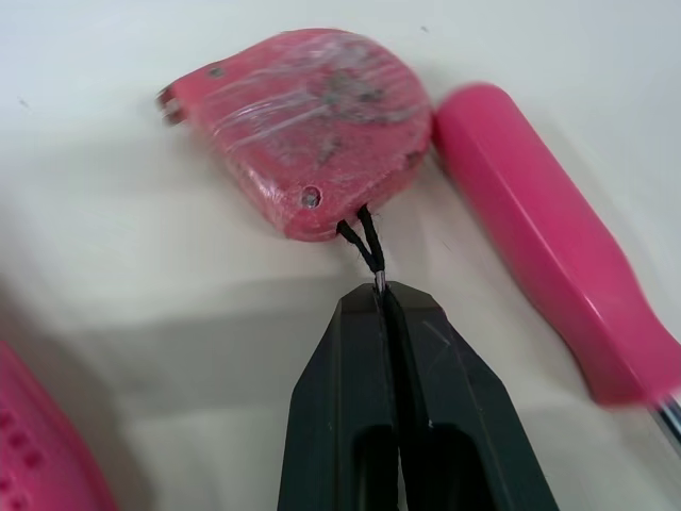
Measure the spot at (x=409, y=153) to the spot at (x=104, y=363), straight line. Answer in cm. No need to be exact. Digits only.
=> 9
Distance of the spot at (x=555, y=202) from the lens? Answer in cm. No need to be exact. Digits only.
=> 10
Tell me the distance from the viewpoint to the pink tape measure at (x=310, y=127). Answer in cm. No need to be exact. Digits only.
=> 10
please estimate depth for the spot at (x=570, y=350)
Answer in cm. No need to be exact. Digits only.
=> 11
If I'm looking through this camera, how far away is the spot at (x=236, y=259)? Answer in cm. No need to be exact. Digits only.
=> 11
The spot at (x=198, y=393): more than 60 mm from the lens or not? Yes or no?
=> yes
